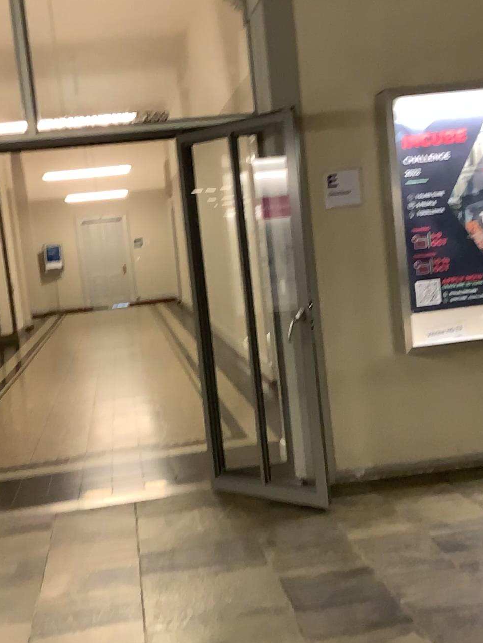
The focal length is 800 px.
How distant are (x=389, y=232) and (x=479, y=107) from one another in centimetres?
90

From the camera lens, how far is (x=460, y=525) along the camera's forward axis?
12.9ft

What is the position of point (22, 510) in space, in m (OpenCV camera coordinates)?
(-1.27, 1.10, 4.66)

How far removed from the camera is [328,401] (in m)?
4.69

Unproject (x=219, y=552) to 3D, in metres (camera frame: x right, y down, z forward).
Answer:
(-0.11, 1.10, 3.86)

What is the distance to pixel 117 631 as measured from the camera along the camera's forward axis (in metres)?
3.16

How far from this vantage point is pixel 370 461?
4785 mm

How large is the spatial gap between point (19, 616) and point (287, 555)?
3.99 ft

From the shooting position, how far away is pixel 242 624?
3123 mm

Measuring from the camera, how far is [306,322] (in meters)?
4.46

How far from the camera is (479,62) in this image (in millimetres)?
4648

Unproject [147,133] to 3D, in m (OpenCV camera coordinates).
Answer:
(-0.53, -1.06, 4.52)

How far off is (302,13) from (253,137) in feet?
2.66

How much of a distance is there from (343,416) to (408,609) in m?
1.68

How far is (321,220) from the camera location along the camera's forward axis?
468 cm

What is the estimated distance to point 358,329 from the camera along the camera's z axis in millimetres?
4668
